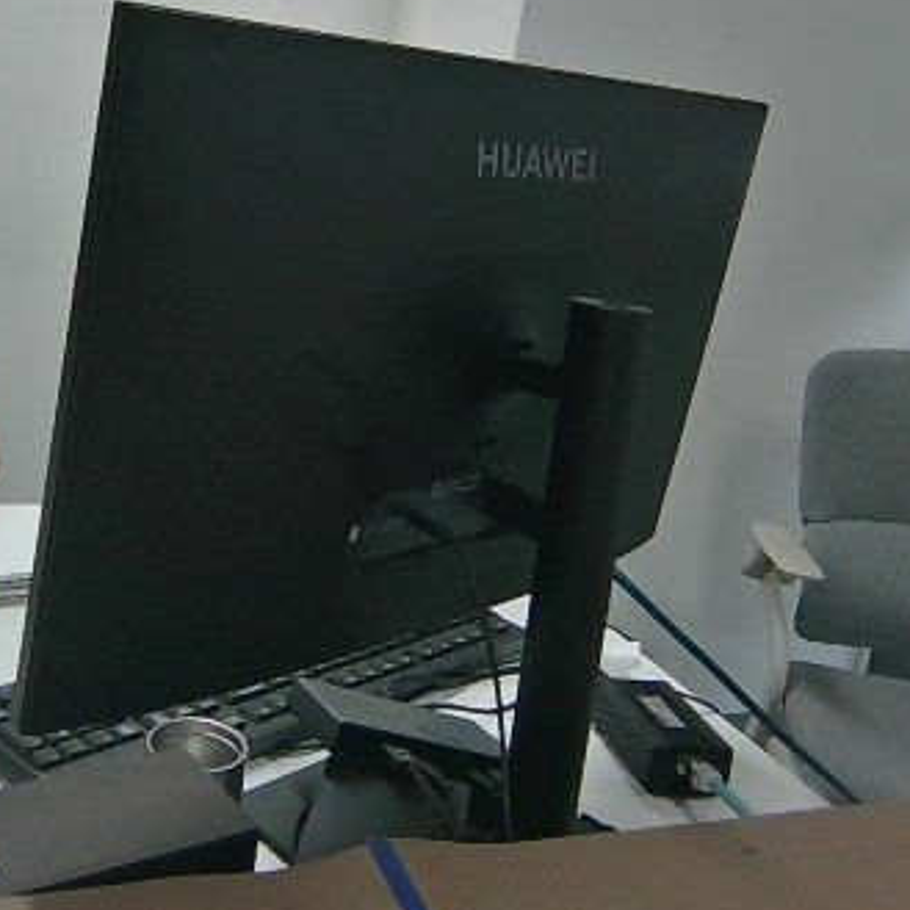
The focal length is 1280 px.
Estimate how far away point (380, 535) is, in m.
0.660
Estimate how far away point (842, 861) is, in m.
0.587
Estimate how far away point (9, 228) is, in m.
2.355
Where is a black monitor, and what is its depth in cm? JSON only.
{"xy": [336, 239], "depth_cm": 58.1}
